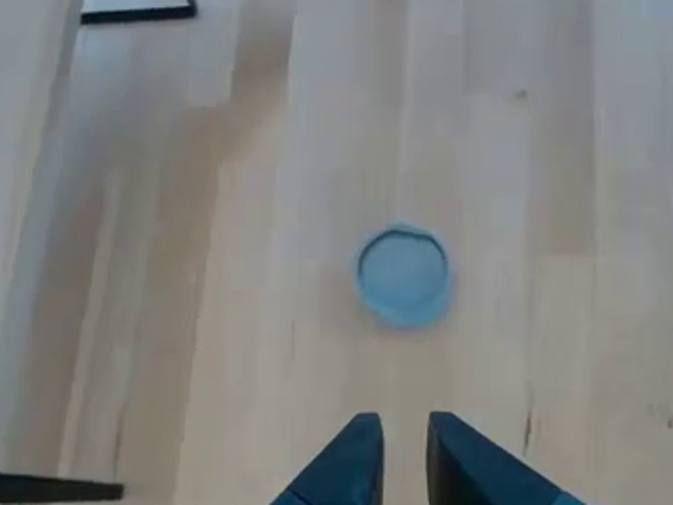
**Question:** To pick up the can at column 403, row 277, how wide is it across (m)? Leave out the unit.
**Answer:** 0.065

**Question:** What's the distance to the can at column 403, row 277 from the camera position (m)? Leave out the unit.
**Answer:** 0.423

